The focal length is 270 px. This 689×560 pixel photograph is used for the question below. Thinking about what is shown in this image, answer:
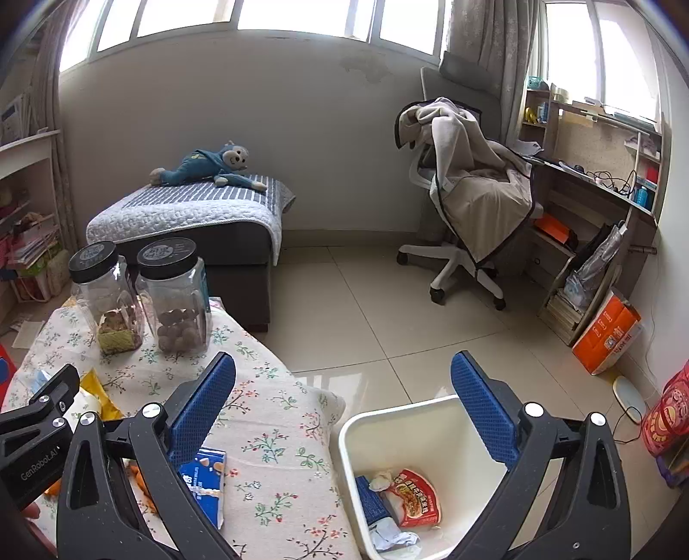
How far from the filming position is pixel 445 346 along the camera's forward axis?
82.9 cm

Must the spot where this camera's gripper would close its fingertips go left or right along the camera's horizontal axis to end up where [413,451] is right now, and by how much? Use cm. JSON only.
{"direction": "right", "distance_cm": 12.1}

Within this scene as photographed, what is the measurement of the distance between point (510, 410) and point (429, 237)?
144.5 cm

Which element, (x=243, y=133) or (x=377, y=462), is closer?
(x=377, y=462)

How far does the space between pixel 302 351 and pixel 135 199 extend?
69.3cm

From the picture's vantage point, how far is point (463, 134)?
0.749m

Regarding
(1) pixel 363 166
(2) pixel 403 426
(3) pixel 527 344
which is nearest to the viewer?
(2) pixel 403 426

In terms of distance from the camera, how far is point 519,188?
79.4 centimetres

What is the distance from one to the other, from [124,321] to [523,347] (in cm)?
119.8

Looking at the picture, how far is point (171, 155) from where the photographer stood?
34.69 inches

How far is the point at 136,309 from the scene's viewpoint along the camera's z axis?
34.6 centimetres

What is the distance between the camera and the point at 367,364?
2.419 ft

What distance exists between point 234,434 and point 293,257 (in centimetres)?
99.4

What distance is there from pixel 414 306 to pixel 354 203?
600mm

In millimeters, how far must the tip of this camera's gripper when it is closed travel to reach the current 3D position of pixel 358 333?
726

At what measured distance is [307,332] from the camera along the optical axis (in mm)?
813

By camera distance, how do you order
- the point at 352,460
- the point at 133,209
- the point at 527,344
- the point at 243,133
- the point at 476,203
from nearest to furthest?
1. the point at 352,460
2. the point at 133,209
3. the point at 476,203
4. the point at 527,344
5. the point at 243,133

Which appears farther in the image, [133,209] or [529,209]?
[529,209]

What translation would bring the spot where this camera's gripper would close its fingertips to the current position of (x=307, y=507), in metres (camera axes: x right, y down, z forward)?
(-0.040, 0.200, 0.073)

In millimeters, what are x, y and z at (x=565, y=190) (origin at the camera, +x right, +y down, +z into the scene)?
(1241, -517, 1045)

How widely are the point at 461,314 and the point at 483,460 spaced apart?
76.4 cm

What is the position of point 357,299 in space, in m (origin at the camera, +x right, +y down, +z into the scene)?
(0.047, 0.065, 0.994)

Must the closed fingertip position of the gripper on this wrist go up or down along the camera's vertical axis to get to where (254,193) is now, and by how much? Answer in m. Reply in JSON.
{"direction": "up", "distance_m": 0.286}

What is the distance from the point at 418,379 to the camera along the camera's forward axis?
0.705m

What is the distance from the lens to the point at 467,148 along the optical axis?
79.8 centimetres

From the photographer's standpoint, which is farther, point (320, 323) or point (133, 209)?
point (320, 323)

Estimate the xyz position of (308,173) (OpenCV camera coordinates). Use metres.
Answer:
(-0.164, -0.494, 1.136)
